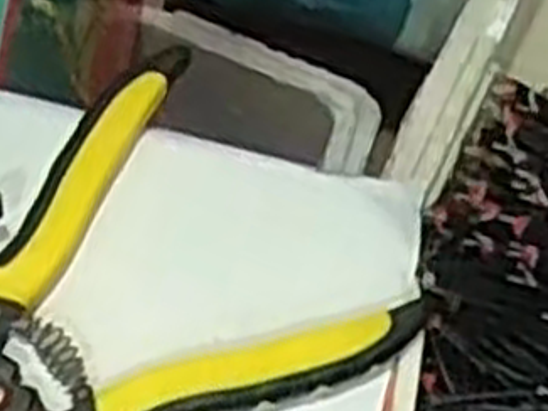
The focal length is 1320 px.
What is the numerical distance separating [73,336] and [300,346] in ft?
0.213

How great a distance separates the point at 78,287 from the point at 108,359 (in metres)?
0.023

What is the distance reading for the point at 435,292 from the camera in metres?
0.618

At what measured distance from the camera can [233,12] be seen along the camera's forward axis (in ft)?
2.893

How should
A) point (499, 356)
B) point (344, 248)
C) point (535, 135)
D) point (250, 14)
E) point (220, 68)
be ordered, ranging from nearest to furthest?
point (344, 248) → point (499, 356) → point (535, 135) → point (220, 68) → point (250, 14)

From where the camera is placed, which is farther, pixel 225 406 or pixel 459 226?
pixel 459 226

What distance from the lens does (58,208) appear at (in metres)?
0.383

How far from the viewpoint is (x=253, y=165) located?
414 millimetres

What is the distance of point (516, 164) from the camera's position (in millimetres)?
700

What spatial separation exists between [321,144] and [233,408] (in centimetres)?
43.4

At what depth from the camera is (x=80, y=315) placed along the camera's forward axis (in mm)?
375

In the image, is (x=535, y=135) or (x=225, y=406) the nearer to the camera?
(x=225, y=406)

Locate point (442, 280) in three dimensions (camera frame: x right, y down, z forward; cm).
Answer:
(7.7, 3.5, 61.9)

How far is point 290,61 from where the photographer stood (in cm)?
78.4

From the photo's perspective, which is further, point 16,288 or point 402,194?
point 402,194

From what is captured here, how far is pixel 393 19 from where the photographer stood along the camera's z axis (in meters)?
0.885

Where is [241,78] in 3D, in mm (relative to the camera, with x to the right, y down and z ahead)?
(-19, -75, 780)

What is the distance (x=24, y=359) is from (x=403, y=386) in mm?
109

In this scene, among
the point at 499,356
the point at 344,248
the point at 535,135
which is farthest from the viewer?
the point at 535,135

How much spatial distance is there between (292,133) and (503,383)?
0.768ft

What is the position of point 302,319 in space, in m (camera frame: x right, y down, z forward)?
(0.008, 0.034, 0.391)

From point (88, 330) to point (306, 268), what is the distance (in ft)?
0.226

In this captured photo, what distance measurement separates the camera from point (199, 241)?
399 millimetres
